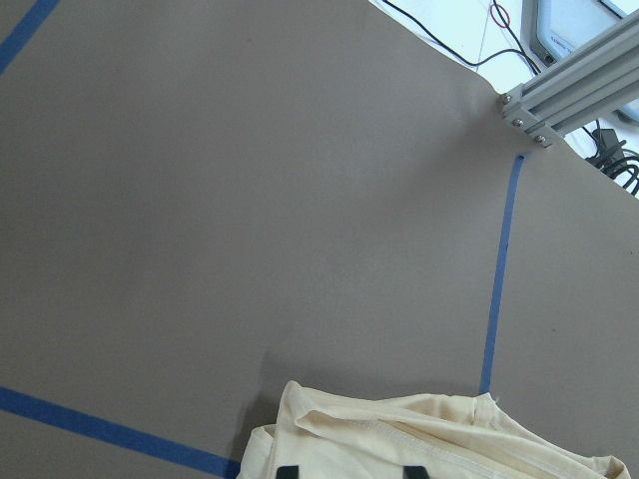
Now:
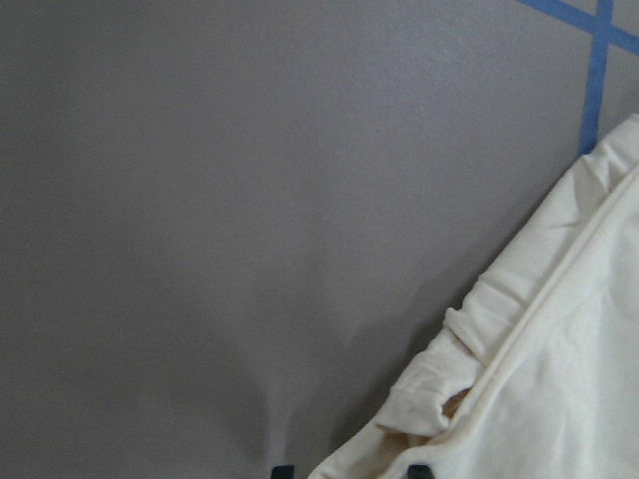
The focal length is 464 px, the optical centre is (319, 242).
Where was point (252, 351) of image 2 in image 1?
out of view
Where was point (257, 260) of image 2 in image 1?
out of view
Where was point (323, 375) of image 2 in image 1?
out of view
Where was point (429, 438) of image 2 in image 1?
out of view
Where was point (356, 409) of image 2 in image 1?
out of view
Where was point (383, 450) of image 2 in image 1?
out of view
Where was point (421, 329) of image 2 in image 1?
out of view
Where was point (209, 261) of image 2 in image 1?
out of view
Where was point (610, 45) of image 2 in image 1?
out of view
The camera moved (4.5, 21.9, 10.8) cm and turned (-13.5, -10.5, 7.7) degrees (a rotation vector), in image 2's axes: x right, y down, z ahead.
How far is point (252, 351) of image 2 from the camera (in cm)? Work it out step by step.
Match in image 1: out of view, so can't triangulate
Depth by eye ≈ 16.8 cm
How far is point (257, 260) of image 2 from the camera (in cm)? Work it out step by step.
Match in image 1: out of view, so can't triangulate
Depth by eye ≈ 17.2 cm
